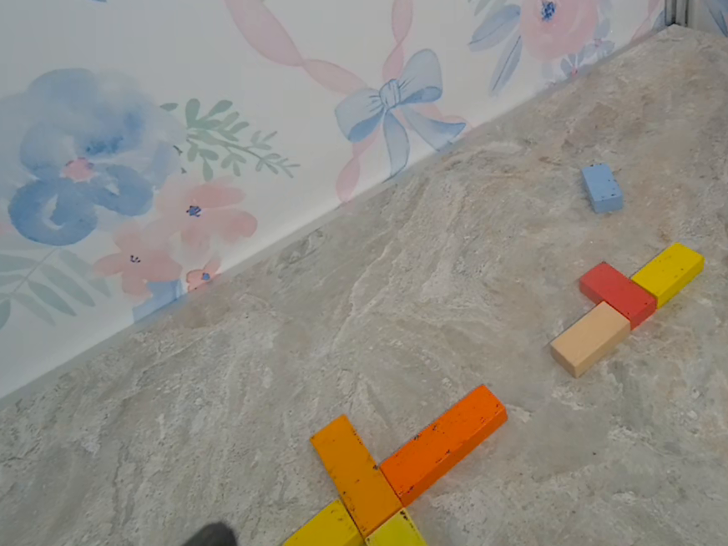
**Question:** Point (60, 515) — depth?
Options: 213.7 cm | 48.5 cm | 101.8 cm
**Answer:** 48.5 cm

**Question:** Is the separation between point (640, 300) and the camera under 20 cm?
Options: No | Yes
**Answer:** No

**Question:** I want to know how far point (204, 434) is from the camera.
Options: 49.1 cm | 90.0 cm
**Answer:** 49.1 cm

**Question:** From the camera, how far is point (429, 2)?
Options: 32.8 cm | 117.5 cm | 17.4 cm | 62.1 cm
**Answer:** 62.1 cm

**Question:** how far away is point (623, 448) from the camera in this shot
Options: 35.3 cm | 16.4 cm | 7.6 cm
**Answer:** 35.3 cm

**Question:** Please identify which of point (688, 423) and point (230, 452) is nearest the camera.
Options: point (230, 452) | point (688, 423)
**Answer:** point (688, 423)

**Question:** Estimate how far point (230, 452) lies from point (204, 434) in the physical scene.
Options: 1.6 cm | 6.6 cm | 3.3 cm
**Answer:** 3.3 cm

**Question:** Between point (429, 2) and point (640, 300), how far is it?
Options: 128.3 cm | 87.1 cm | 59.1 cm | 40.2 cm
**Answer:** 40.2 cm

